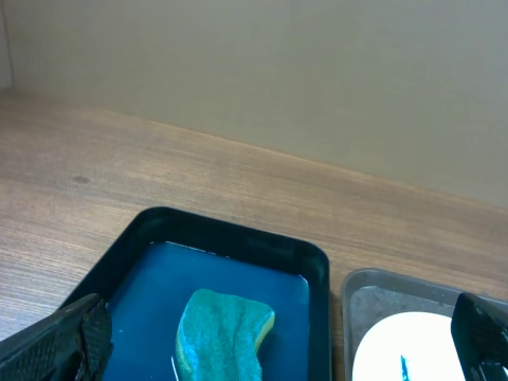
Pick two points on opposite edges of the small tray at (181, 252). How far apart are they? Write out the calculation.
Actual size ≈ 20.0 cm
Opposite edges: (72, 293), (329, 294)
Apparent size = √((329 - 72)² + (294 - 293)²) = 257 px
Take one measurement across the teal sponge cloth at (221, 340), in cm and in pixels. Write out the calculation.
Actual size ≈ 5.7 cm
Opposite edges: (178, 331), (258, 349)
Apparent size = √((258 - 178)² + (349 - 331)²) = 82 px
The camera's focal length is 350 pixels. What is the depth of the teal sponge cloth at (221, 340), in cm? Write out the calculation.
Depth = focal length · actual size / apparent size = 350 · 5.7 / 82 = 24.3 cm
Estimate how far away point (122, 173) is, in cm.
45.5
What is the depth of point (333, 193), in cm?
53.6
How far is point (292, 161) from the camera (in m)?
0.60
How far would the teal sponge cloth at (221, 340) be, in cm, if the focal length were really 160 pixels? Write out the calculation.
Depth = focal length · actual size / apparent size = 160 · 5.7 / 82 = 11.1 cm
